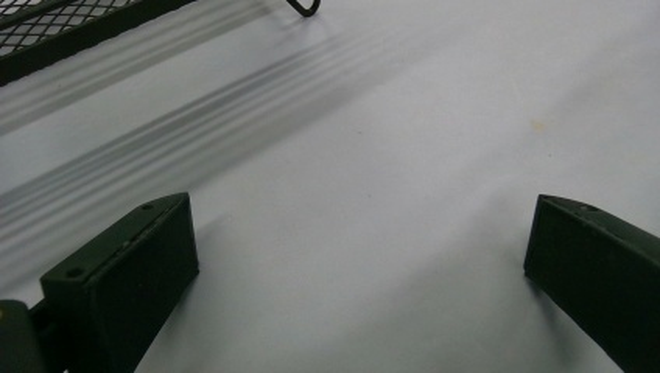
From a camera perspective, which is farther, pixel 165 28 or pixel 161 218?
pixel 165 28

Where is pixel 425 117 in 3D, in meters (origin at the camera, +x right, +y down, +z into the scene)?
(0.034, -0.024, 0.119)

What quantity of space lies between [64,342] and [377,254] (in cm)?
7.3

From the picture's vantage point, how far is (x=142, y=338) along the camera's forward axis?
63mm

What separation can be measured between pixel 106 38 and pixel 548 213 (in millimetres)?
161

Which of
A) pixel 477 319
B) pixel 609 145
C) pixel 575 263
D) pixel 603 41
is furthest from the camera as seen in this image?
pixel 603 41

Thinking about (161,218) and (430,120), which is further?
(430,120)

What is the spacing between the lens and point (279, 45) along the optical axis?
5.17 inches

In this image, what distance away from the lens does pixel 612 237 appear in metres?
0.061

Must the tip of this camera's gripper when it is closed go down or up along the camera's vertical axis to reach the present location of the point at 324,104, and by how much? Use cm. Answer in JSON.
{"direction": "up", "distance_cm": 3.7}

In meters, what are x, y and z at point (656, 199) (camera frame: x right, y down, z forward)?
(0.104, 0.004, 0.108)

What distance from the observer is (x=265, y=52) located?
0.130 m

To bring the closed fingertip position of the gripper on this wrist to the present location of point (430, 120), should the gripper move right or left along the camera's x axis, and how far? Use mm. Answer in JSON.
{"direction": "right", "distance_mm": 26}

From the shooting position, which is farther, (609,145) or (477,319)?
(609,145)

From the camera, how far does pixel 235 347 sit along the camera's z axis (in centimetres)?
8.8

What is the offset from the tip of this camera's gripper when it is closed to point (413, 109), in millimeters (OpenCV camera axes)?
(20, -35, 7)

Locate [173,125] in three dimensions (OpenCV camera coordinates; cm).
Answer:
(-5.4, -2.1, 11.6)

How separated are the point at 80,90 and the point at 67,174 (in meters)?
0.034

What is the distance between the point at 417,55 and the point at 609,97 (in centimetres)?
7.2

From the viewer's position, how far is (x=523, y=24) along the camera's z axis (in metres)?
0.139

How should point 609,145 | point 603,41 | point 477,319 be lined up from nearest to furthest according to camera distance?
point 477,319, point 609,145, point 603,41

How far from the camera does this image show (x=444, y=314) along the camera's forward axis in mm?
92

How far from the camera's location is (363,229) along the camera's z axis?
10.2 centimetres

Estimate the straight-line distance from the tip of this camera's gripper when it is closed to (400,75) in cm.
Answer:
5.4

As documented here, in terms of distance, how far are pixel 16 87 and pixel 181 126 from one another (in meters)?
0.064

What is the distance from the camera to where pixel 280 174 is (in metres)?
0.109
